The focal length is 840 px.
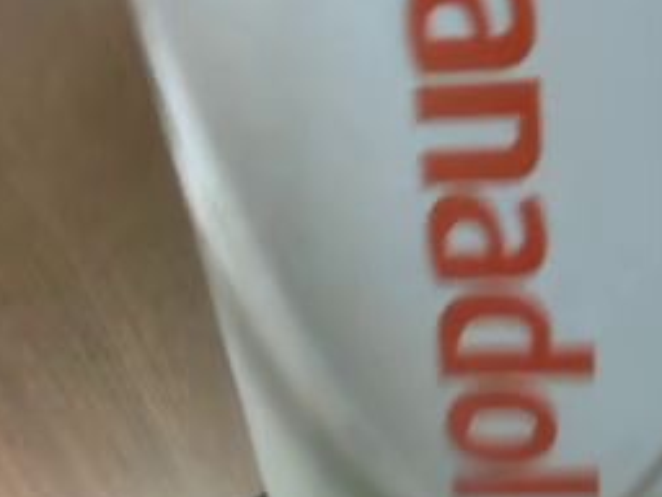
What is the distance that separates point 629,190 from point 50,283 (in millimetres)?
332

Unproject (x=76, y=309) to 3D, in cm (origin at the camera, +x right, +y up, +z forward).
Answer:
(-9.7, -2.3, 36.0)

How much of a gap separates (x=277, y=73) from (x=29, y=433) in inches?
13.76

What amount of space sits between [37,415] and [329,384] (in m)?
0.334

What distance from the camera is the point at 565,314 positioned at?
0.057 m

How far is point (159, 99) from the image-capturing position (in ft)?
1.102

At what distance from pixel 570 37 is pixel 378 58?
12 mm

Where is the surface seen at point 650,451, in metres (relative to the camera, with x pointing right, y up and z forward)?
(0.024, -0.015, 0.060)

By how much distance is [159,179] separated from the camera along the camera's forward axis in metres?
0.342

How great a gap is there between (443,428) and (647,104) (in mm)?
28

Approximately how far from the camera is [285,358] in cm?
6.5

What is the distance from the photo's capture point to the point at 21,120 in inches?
13.68

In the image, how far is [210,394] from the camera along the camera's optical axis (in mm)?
357

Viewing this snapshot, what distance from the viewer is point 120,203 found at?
34.7 centimetres

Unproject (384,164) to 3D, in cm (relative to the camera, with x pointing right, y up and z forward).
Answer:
(0.4, 0.6, 5.7)

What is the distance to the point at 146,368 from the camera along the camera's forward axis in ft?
1.182

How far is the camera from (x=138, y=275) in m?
0.352
